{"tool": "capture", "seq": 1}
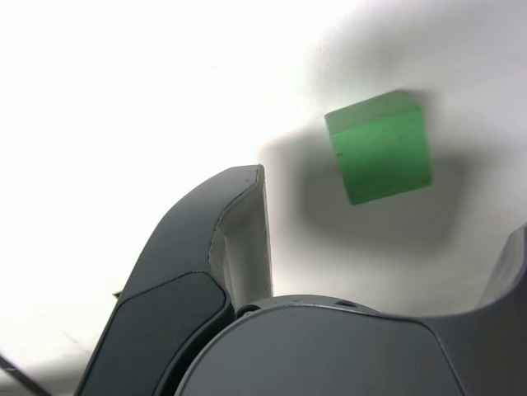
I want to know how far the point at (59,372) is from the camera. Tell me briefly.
Maybe 329 mm.
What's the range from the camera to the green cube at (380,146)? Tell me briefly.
I'd estimate 146 mm.
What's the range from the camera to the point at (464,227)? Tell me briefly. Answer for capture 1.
206 mm, roughly.
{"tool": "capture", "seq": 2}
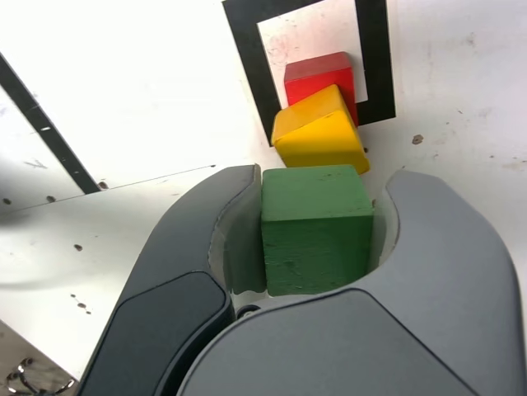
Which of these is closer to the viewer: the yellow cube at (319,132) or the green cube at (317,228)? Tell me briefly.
Going with the green cube.
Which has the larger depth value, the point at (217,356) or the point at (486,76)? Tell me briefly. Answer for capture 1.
The point at (486,76) is more distant.
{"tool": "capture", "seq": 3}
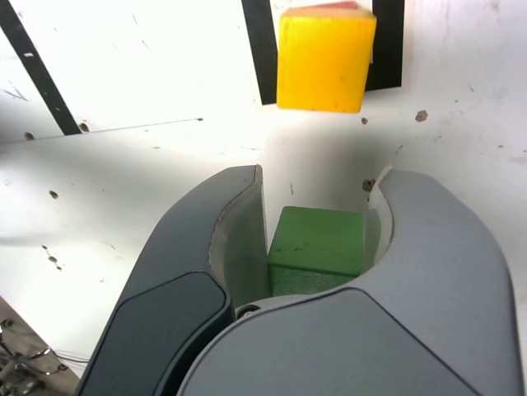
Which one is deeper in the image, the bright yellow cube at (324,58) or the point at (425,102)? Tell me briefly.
Probably the point at (425,102).
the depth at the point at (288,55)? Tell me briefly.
Somewhere near 138 mm.
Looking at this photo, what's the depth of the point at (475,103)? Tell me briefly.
The point at (475,103) sits about 213 mm away.
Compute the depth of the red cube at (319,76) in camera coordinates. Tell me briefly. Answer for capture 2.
It's roughly 185 mm from the lens.
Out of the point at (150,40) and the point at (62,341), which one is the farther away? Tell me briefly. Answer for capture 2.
Looks like the point at (62,341).
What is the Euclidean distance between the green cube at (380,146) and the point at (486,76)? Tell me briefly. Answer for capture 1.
Looks like 75 mm.
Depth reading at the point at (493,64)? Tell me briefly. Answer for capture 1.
About 161 mm.
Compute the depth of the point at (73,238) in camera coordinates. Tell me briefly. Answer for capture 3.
Its depth is about 378 mm.
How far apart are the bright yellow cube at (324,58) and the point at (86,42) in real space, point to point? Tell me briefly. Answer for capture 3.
They're about 196 mm apart.
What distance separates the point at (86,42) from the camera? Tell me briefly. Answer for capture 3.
Around 238 mm.
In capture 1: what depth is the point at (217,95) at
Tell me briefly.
Estimated at 182 mm.
